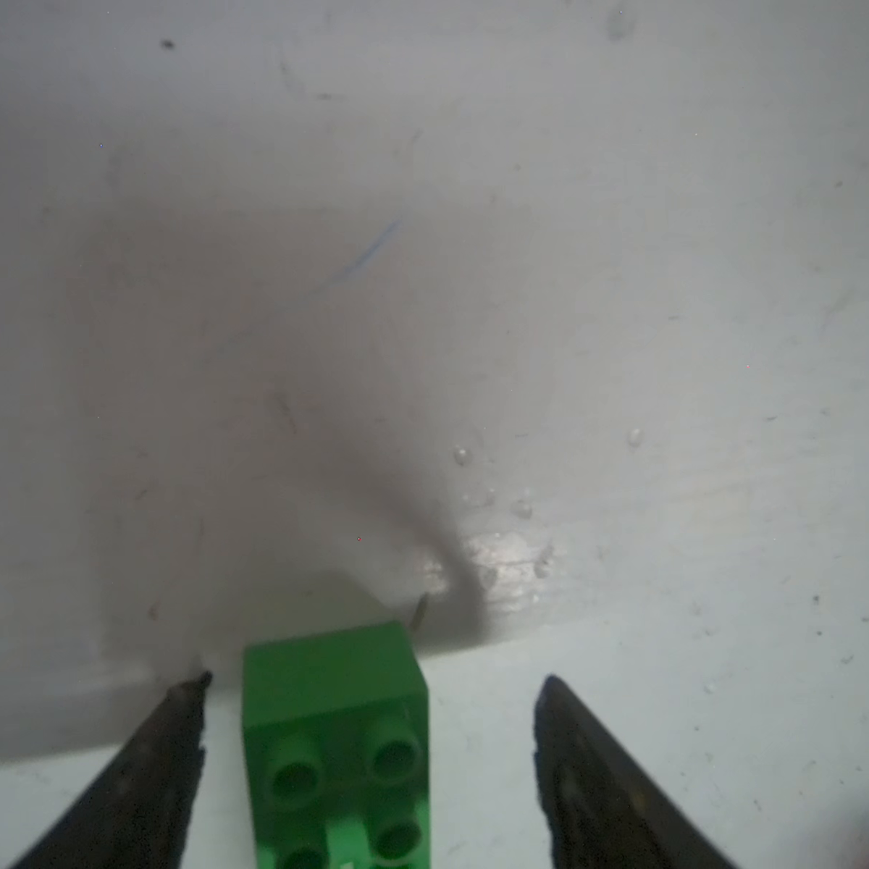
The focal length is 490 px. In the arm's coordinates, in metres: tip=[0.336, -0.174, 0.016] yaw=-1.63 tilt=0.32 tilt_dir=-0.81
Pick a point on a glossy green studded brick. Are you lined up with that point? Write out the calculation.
Glossy green studded brick: at (334, 722)
Spot straight below the gripper: (364, 701)
Error right in the picture: about -0.009 m
Error up in the picture: about 0.012 m, after correcting for the viewing angle (in raw pixels, the point is below the landing spot)
Picture right, in the arm's axes = (cos(yaw), sin(yaw)) = (cos(-1.63), sin(-1.63)) = (-0.059, -0.998)
Picture up, in the arm's axes = (-sin(yaw), cos(yaw)) = (0.998, -0.059)
Move = error right * picture right + error up * picture up = -0.009 * (-0.059, -0.998) + 0.012 * (0.998, -0.059) = (0.013, 0.008) m
Target = tip + move = (0.336, -0.174) + (0.013, 0.008) = (0.349, -0.166) m
Distance to move = sqrt(0.013^2 + 0.008^2) = 0.015 m
Lined up (within 0.02 m)? 0.015 < 0.02, so yes
